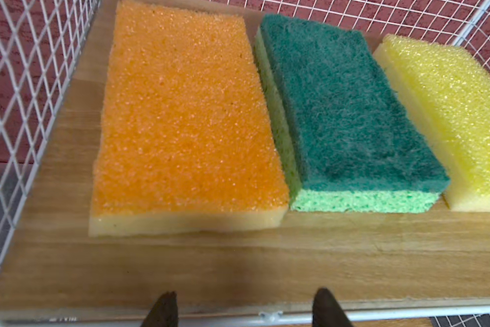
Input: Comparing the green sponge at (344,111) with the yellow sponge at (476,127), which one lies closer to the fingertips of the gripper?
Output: The green sponge.
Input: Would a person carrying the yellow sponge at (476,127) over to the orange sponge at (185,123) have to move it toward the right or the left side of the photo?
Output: Left.
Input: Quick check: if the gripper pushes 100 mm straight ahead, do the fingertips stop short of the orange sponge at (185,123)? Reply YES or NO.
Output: NO.
